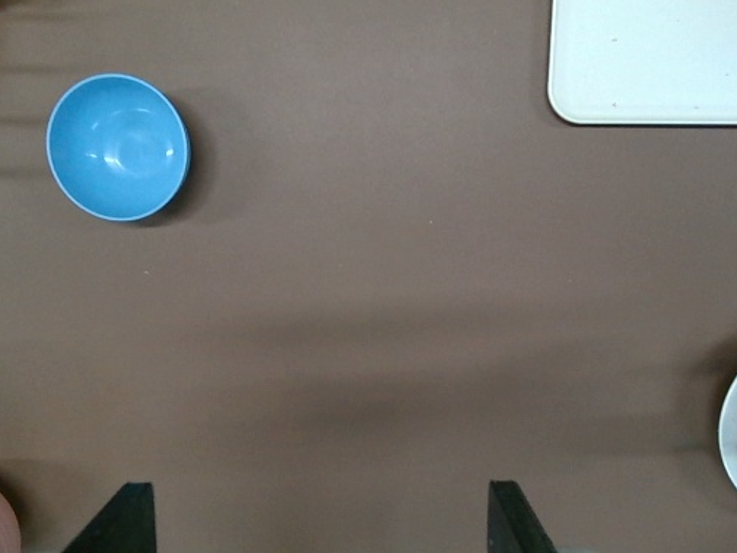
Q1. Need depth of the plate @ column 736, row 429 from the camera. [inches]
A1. Roughly 23.1 in from the viewpoint.

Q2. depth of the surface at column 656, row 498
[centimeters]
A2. I'd say 61.9 cm.

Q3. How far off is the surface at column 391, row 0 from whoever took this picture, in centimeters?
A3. Depth: 54.1 cm.

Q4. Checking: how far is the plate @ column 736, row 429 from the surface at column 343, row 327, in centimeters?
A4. Approximately 42.1 cm.

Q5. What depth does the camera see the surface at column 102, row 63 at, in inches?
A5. Looks like 22.0 in.

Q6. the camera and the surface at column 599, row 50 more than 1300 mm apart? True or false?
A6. false

